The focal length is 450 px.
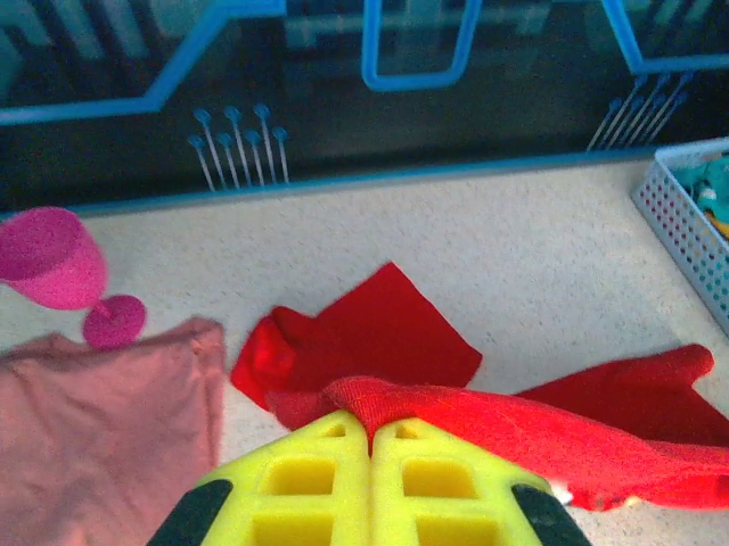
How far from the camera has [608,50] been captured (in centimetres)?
57.8

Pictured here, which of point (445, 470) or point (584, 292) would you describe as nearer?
point (445, 470)

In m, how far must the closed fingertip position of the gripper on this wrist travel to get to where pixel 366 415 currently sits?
0.01

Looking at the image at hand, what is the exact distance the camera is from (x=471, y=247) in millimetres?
620

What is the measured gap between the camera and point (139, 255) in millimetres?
588

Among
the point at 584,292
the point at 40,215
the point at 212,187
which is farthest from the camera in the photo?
the point at 212,187

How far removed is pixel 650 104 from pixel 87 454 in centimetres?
87.2

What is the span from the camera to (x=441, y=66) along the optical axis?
554 millimetres

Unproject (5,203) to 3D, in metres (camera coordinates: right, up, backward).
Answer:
(-0.504, 0.097, -0.614)

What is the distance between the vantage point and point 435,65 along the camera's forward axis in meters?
0.55

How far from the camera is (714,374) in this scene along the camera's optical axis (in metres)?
0.54

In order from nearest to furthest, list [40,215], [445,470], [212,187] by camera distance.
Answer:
[445,470], [40,215], [212,187]

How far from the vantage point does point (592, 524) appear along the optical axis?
0.45 metres

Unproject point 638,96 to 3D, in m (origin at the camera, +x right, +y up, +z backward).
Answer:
(0.410, 0.264, -0.656)

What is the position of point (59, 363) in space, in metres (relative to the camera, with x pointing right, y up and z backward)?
(-0.330, -0.099, -0.475)

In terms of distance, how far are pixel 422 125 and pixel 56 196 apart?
52.9cm

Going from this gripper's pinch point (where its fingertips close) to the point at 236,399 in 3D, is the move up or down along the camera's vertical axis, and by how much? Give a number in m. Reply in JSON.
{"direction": "down", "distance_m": 0.109}

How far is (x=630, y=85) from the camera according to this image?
636mm

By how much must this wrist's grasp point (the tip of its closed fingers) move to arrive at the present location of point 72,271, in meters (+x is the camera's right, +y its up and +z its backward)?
(-0.265, 0.035, -0.304)

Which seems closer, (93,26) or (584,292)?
(93,26)

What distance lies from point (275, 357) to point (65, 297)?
218mm

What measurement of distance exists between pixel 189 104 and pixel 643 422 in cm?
64.5

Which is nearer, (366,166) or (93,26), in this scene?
(93,26)

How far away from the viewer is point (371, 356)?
53.1cm

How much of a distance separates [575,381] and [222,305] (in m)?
0.44

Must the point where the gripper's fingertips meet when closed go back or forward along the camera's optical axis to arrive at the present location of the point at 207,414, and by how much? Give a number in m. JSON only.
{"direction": "forward", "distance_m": 0.377}

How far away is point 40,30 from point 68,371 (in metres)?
0.35
